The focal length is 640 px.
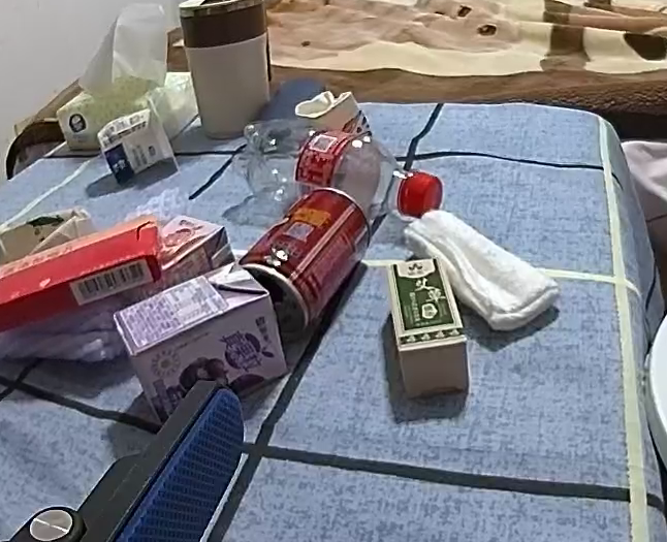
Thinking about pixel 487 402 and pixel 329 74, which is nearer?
pixel 487 402

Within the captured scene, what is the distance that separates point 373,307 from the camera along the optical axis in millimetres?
351

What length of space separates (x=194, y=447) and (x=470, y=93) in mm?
737

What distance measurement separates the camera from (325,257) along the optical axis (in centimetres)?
33.3

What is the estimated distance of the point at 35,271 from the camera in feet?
1.096

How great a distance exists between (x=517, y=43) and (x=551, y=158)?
0.604m

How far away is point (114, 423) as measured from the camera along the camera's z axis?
0.294 metres

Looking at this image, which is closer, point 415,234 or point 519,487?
point 519,487

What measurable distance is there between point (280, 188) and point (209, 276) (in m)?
0.186

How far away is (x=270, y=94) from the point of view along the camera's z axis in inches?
24.50

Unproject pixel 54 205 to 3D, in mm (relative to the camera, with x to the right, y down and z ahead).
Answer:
(-251, -52, 526)

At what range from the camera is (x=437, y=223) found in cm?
36.6

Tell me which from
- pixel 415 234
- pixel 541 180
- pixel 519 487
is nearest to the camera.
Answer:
pixel 519 487

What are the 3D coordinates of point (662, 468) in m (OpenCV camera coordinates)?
(0.131, 0.085, 0.228)

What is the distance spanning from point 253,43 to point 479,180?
0.265 m

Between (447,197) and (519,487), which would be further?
(447,197)

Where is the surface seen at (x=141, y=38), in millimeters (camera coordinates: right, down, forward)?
(-202, -225, 593)

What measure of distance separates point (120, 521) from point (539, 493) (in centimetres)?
18.7

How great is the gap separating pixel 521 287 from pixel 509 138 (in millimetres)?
244

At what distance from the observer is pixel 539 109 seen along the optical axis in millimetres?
567

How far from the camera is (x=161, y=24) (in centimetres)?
59.1

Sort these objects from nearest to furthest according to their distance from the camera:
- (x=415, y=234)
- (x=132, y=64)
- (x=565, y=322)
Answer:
(x=565, y=322)
(x=415, y=234)
(x=132, y=64)

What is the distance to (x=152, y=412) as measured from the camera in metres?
0.300
